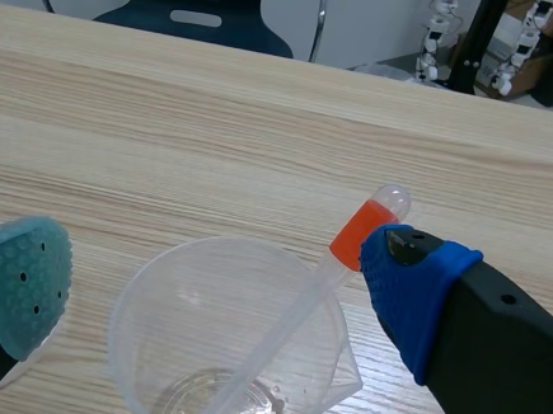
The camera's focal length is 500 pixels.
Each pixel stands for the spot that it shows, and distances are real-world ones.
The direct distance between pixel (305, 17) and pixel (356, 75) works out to 106.5 cm.
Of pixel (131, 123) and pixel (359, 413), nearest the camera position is pixel (359, 413).
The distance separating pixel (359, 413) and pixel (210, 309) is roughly 9.5 cm.
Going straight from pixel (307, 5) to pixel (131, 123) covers 116.5 cm.
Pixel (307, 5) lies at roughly 139.9 cm from the camera.
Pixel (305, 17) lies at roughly 142.5 cm from the camera.
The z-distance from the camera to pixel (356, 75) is 44.6 cm.
